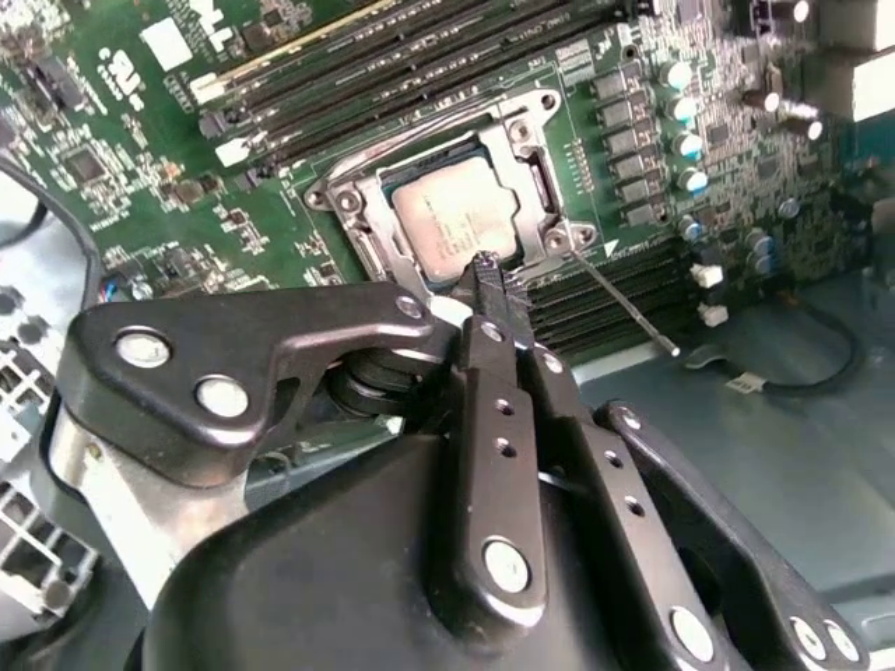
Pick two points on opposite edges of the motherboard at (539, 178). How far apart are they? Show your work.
True size ≈ 31.4 cm
Endpoints: (37, 178), (839, 178)
Size in the image = 839 - 37 = 802 px
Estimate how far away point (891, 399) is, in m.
0.189
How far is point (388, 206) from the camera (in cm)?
21.2
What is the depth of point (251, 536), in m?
0.060
